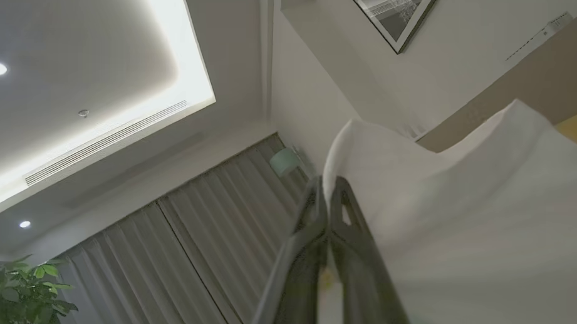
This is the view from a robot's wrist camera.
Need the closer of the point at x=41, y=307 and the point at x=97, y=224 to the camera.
point at x=41, y=307
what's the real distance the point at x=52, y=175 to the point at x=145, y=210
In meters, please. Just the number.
0.96
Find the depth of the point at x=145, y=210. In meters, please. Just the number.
3.48
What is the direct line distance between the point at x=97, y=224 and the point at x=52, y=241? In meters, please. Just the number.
0.44
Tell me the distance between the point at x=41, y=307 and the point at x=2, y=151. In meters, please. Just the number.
1.19
